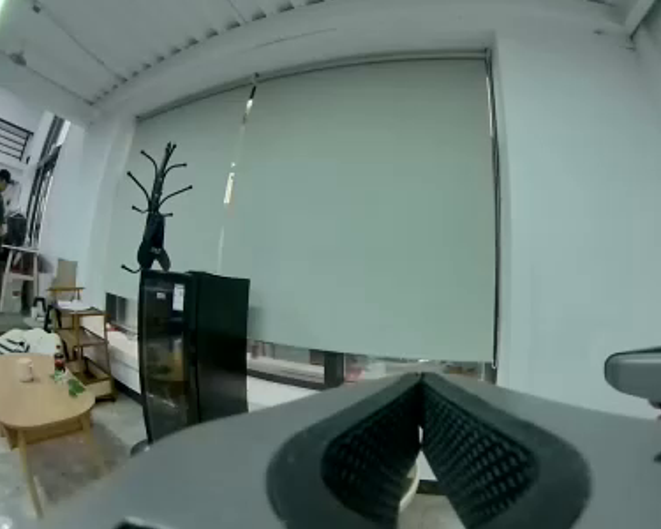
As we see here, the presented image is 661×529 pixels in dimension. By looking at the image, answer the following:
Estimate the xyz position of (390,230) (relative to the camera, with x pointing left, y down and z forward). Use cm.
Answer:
(-31.6, -18.6, 140.6)

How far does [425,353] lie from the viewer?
4.194 feet

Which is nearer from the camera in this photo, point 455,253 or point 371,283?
point 455,253

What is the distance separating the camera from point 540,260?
2.991 ft

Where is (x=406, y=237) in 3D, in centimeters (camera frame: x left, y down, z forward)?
(-39.4, -14.5, 136.7)

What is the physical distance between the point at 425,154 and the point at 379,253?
24.62 inches

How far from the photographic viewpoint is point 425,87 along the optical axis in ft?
4.578

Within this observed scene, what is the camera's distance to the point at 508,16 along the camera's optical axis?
96.7cm

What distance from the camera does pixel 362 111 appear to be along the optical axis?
5.083 feet

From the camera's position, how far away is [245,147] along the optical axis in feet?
6.219

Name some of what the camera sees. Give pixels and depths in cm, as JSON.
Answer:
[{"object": "black cabinet", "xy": [193, 342], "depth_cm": 115.6}]

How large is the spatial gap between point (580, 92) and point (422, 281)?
1.409 meters

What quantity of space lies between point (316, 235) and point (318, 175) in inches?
14.72

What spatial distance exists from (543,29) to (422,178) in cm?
131.3

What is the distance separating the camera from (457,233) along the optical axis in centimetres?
125.6

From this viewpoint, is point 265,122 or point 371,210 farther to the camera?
point 265,122

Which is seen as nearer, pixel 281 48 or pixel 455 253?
pixel 455 253

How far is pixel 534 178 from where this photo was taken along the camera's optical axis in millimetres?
938
